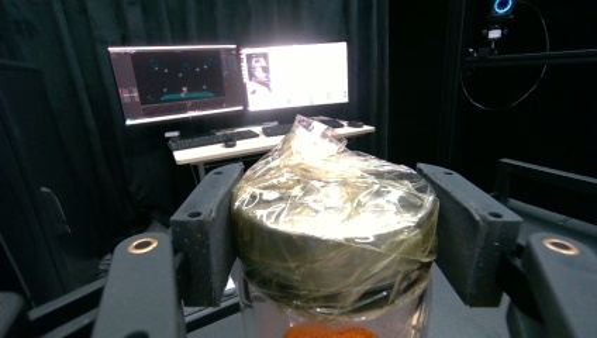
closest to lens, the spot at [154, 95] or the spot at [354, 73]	the spot at [154, 95]
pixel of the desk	[220, 151]
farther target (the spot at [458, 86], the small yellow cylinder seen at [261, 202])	not visible
